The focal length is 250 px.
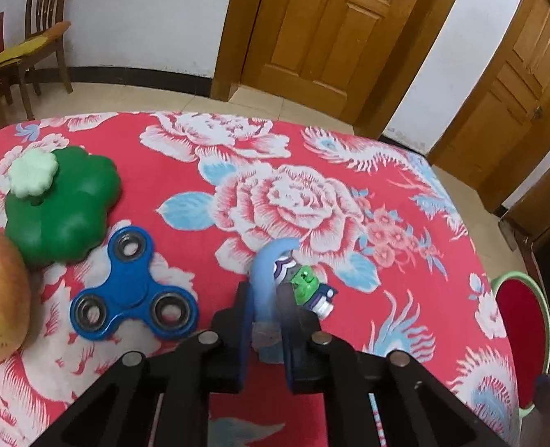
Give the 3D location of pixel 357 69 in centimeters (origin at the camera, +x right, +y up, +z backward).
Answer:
(48.6, 89.4, -121.5)

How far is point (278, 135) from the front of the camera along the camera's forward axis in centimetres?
23.6

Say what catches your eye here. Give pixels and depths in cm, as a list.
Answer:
- green flower-shaped toy (67,208): 10.8 cm
- red flowered tablecloth (355,215): 19.9 cm
- blue fidget spinner (133,289): 11.2 cm

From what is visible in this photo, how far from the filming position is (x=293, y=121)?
52.30 inches

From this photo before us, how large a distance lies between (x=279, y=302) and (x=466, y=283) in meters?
0.208

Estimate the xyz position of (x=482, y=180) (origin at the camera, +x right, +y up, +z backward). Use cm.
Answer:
(175.9, 36.4, -157.8)

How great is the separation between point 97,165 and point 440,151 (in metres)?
1.687

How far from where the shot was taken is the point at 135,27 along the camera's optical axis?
0.897m

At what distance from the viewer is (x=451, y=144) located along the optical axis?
1429mm

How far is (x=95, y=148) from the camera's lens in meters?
0.170

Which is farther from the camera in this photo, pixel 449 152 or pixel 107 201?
pixel 449 152

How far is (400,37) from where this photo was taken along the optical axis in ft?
3.227

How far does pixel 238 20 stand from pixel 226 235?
49.94 inches

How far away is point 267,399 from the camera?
10.6cm

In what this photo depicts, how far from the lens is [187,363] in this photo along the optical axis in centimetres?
6.2

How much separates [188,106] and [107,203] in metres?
1.270

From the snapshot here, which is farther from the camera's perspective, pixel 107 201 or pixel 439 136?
pixel 439 136

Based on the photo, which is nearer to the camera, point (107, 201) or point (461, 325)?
point (107, 201)
